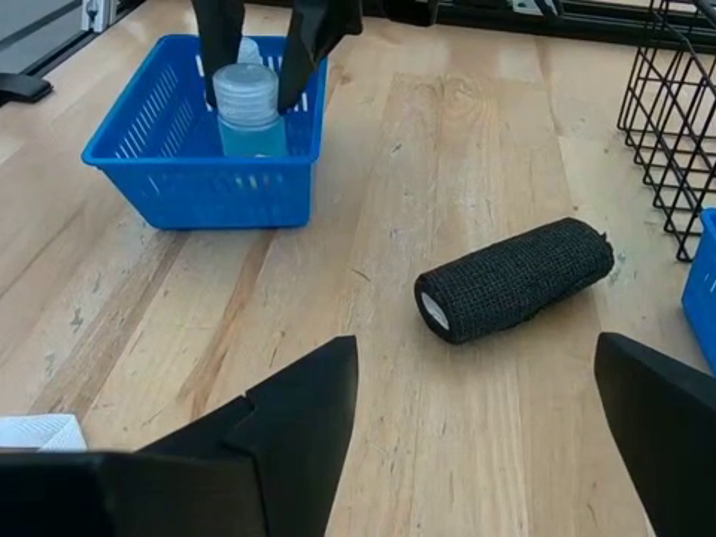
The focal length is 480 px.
Which of these is nearer to the robot's fingertips: the black roll at [481, 293] or the bottle at [245, 81]?
The black roll
